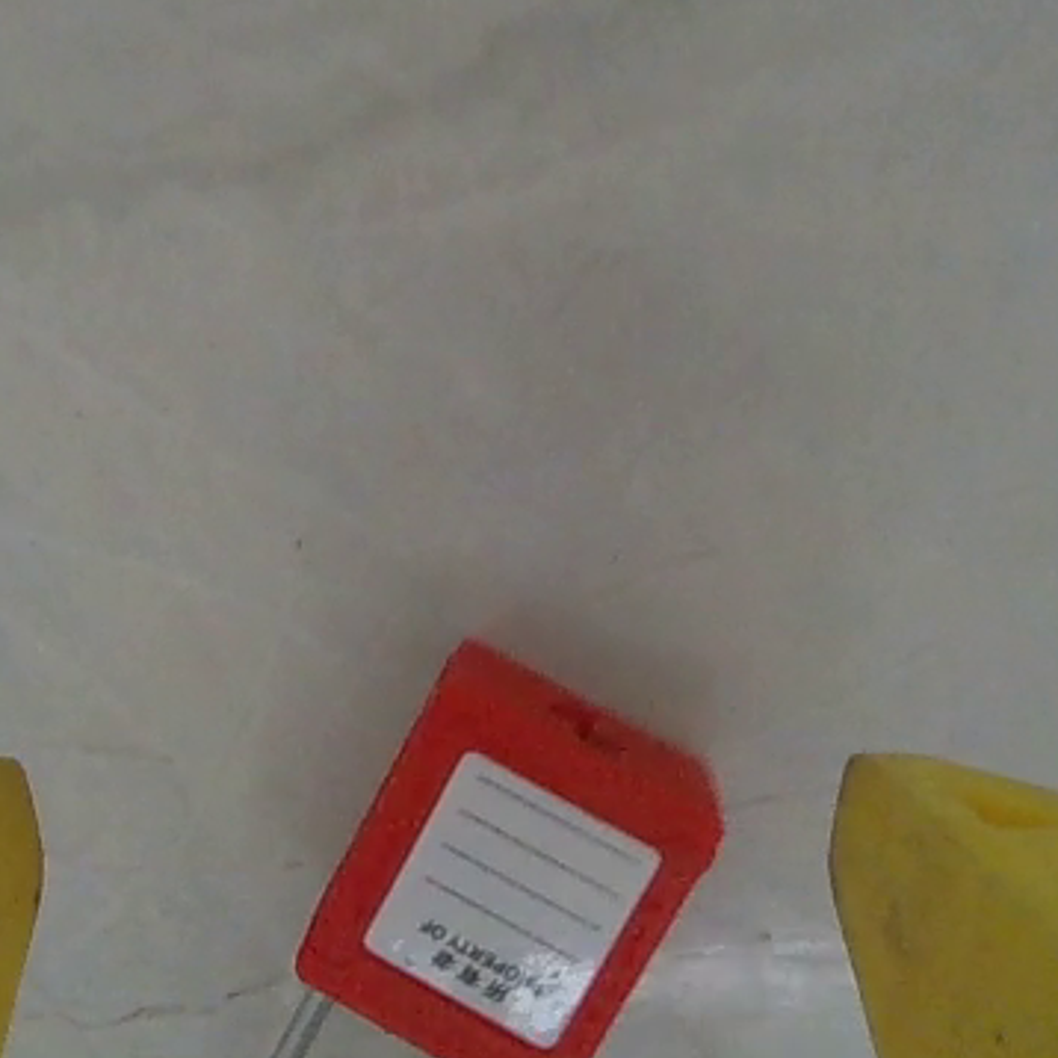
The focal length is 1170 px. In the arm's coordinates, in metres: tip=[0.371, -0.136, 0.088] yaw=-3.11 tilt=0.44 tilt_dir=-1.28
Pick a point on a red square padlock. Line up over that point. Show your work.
Red square padlock: at (536, 840)
Where the gripper would land: (485, 632)
Offset right in the image: about 0.006 m
Offset up in the image: about -0.022 m
Image right, in the arm's axes = (cos(yaw), sin(yaw)) = (cos(-3.11), sin(-3.11)) = (-1.000, -0.032)
Image up, in the arm's axes = (-sin(yaw), cos(yaw)) = (0.032, -1.000)
Move = offset right * image right + offset up * image up = 0.006 * (-1.000, -0.032) + (-0.022) * (0.032, -1.000) = (-0.007, 0.022) m
Target = tip + move = (0.371, -0.136) + (-0.007, 0.022) = (0.364, -0.114) m
Length of the move = sqrt((-0.007)^2 + 0.022^2) = 0.023 m
Lined up before the move (within 0.02 m)? 0.023 >= 0.02, so no
